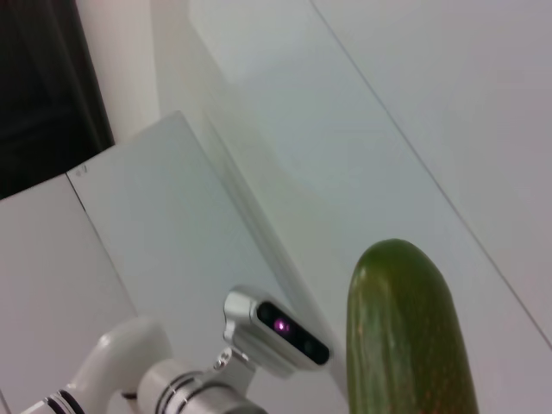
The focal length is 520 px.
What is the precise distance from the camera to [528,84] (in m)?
0.406

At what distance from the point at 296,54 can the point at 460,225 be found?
1.036 feet

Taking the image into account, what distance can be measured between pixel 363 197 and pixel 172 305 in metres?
0.720

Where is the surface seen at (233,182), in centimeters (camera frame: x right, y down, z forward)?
(-12.0, -6.5, 128.6)

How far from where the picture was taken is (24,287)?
131.0 cm

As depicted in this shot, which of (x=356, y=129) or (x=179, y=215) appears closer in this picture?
(x=356, y=129)

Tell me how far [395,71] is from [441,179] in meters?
0.125

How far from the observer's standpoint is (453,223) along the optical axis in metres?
0.583

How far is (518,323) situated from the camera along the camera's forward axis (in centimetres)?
56.7

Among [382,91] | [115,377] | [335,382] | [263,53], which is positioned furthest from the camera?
[335,382]

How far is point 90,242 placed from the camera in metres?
1.324

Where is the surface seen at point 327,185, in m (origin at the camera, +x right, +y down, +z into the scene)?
(0.072, -0.037, 0.826)

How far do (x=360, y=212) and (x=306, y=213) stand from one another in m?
0.203

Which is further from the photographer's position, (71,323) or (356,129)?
(71,323)

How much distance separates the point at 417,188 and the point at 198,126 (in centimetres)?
81.9

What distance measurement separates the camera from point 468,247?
0.580 metres

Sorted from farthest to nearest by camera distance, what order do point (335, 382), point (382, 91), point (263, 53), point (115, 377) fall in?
point (335, 382), point (263, 53), point (382, 91), point (115, 377)

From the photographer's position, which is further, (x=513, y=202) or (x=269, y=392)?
(x=269, y=392)

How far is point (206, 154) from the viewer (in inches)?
53.77

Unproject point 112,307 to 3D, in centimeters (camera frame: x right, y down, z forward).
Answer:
(-41.8, 24.5, 129.9)

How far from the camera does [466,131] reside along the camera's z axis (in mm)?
491

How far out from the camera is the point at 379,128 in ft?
2.025

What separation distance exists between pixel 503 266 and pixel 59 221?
1.119 metres
